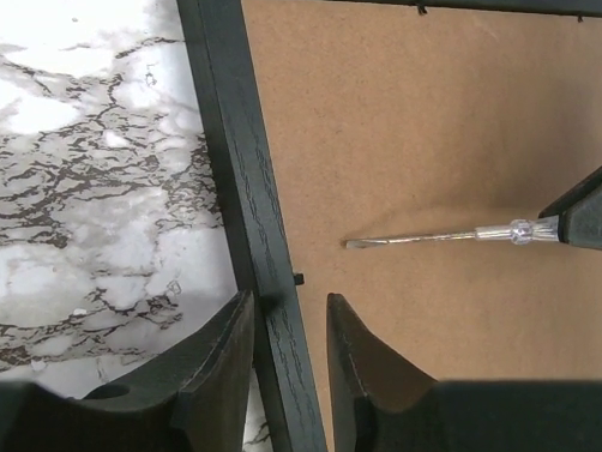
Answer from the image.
What's the distance from my viewpoint to the surface at (530, 164), in m? Reply in plain English. Answer: Around 0.256 m.
What's the distance from my viewpoint to the surface at (55, 138), in m? Reply in plain English. Answer: Around 0.134 m.
What's the distance from my viewpoint to the surface at (58, 347), in m? Reply in plain English. Answer: Around 0.133 m.
What's the distance from my viewpoint to the surface at (263, 449), in m? Reply in plain English. Answer: Around 0.171 m.
What's the distance from my viewpoint to the surface at (74, 317), in m? Reply in plain English. Answer: Around 0.136 m.
